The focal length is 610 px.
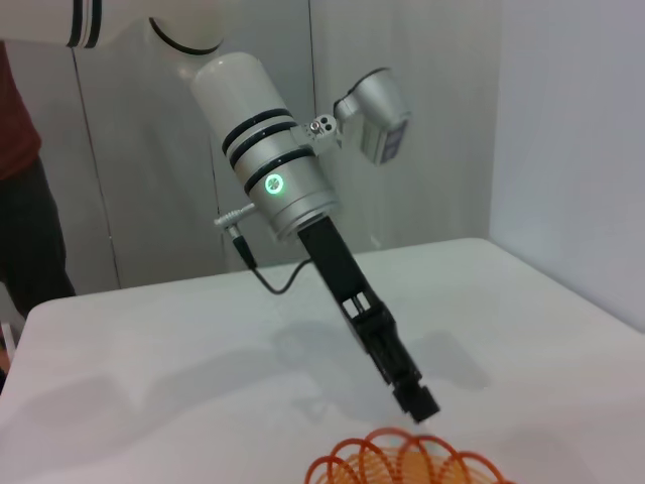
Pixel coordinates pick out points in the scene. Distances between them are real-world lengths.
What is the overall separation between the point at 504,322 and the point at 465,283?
0.327 feet

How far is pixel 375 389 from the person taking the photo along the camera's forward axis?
0.544 metres

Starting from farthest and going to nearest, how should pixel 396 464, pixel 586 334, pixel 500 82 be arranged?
pixel 500 82 → pixel 586 334 → pixel 396 464

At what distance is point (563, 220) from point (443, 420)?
324 mm

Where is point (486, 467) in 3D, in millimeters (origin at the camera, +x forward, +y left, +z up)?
(445, -113, -161)

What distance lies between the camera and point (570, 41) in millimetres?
657

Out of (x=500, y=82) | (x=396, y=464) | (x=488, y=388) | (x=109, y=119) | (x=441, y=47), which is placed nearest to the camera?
(x=396, y=464)

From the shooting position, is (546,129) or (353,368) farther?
(546,129)

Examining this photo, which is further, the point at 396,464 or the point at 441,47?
the point at 441,47

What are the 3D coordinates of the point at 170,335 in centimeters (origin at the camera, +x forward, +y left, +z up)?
(64.1, 16.6, -9.6)

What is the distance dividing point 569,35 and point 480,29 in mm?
385

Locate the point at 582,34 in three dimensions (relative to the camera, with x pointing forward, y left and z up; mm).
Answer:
(640, -262, 217)

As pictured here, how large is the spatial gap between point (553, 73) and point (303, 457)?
499 mm

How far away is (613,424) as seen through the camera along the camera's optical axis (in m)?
0.496

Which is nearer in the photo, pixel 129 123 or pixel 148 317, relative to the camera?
pixel 148 317

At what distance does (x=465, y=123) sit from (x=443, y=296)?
49.1 centimetres

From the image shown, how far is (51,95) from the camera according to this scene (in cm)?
171.6

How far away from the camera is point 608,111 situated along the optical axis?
0.619 metres

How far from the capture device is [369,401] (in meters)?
0.528

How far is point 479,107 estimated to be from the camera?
1051 mm

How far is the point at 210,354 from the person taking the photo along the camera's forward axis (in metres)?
0.605

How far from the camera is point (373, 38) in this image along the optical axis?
4.714 feet

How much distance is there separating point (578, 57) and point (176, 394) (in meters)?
0.526
